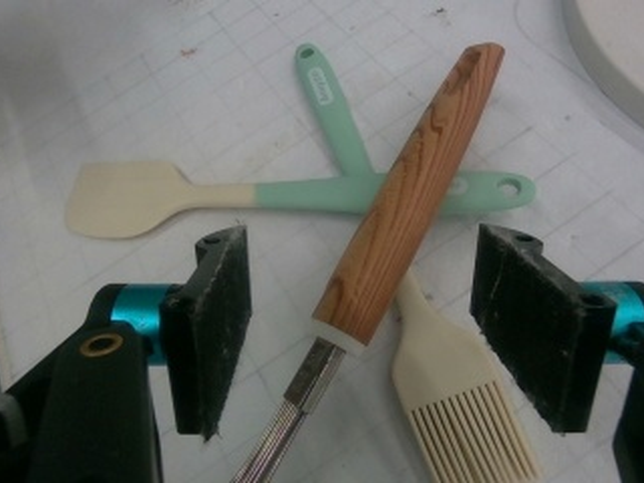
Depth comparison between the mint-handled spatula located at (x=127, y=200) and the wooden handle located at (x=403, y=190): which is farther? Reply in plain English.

The mint-handled spatula is farther.

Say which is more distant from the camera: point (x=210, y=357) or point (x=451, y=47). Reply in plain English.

Point (x=451, y=47) is the more distant one.

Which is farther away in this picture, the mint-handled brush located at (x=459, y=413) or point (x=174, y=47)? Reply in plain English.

Point (x=174, y=47) sits farther back.

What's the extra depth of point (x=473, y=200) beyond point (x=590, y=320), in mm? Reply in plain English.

Just about 84 mm.

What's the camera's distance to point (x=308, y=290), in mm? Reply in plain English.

I'd say 170 mm.

